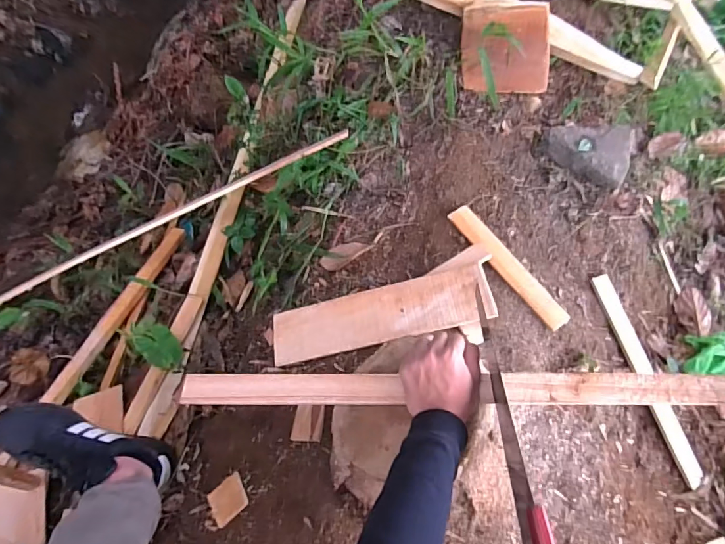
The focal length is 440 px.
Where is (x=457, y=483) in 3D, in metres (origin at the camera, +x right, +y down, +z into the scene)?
(0.139, 0.308, 0.632)

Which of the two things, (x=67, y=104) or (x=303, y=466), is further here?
(x=67, y=104)

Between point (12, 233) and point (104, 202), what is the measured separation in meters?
0.338

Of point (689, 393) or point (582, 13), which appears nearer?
point (689, 393)

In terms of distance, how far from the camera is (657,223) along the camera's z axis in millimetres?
911

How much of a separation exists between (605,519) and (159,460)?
2.338ft

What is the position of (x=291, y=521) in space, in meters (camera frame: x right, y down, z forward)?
(-0.102, 0.363, 0.637)

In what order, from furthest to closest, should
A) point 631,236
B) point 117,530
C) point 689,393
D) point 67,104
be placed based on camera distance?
point 67,104, point 631,236, point 117,530, point 689,393

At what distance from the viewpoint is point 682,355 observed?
2.902 feet

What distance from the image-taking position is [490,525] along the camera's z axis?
1.999 feet

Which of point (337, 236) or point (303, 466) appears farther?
point (337, 236)

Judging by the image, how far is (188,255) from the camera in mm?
1147

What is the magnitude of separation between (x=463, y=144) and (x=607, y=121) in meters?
0.324

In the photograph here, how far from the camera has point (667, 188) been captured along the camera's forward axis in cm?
94.0

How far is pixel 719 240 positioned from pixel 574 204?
1.221 ft

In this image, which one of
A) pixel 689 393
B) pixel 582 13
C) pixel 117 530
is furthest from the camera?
pixel 582 13

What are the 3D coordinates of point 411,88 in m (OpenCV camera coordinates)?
(0.109, -0.404, 0.979)

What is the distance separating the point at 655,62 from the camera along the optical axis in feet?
3.140

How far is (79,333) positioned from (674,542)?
4.183 feet

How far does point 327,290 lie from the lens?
2.847 feet

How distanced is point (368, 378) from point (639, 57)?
0.954 meters

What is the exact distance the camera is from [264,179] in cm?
107.7

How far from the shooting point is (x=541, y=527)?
389mm
